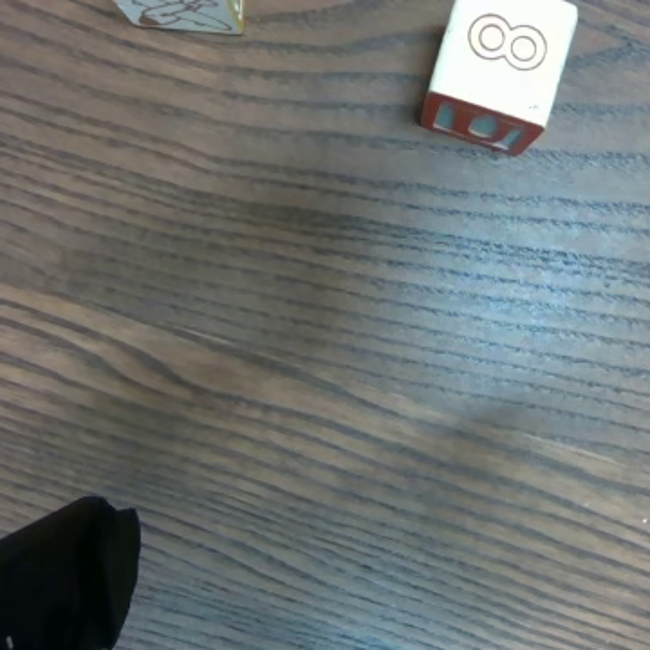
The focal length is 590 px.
lateral correction for the cube at (506,42) ... Right
the cube at (506,42) approach depth from the fingertips ... 3.3 inches
